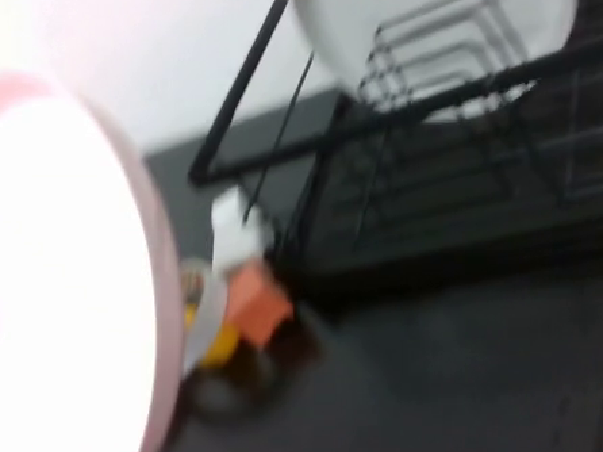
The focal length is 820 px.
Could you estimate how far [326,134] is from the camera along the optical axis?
0.452 m

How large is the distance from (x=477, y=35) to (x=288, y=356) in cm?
25.0

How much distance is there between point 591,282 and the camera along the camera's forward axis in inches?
17.41

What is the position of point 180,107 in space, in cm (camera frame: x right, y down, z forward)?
(-13.1, -12.9, 89.9)

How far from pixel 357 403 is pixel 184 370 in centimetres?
14.3

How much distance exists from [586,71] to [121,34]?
479 mm

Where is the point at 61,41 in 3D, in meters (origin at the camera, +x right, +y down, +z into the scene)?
(-0.246, -0.190, 0.857)

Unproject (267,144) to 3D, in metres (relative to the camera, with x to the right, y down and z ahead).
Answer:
(-0.031, -0.075, 0.748)

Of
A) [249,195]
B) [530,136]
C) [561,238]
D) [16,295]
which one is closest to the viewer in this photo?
[16,295]

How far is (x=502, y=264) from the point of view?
1.602ft

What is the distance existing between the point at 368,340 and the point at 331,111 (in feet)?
0.886

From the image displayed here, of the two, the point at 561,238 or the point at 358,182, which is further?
the point at 358,182

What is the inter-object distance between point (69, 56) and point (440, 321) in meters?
0.556

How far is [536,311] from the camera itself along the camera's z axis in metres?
0.451

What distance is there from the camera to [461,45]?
1.825ft

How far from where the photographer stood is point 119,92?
2.945 ft

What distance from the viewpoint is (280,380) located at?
0.532 metres

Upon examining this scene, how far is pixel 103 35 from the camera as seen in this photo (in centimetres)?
84.3

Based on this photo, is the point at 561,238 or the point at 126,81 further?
the point at 126,81

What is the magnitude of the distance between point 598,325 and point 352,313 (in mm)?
165

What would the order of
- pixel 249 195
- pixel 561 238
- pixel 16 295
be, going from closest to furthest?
pixel 16 295, pixel 561 238, pixel 249 195

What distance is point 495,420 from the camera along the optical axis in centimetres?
42.0

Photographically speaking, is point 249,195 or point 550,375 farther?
point 249,195
